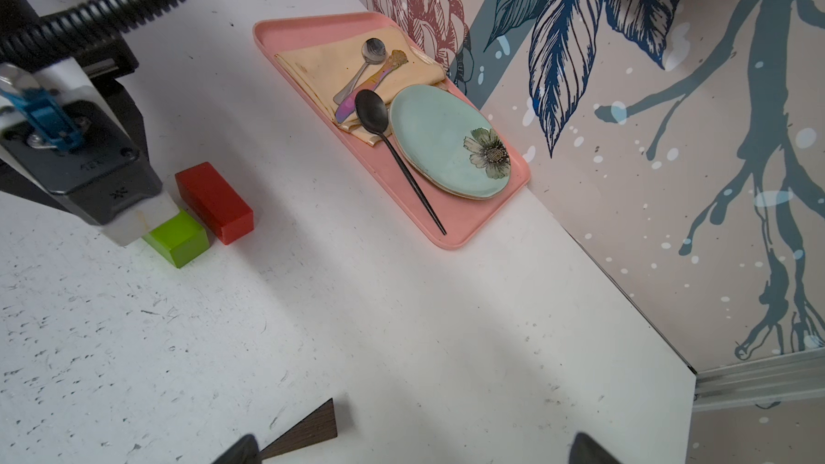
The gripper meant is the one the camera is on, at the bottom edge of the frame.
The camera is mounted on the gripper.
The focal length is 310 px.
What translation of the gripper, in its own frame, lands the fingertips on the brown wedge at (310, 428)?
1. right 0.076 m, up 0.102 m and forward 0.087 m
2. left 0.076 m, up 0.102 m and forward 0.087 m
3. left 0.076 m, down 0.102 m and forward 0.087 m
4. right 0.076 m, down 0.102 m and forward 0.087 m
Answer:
3
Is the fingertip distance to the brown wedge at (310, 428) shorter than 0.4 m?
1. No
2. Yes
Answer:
2
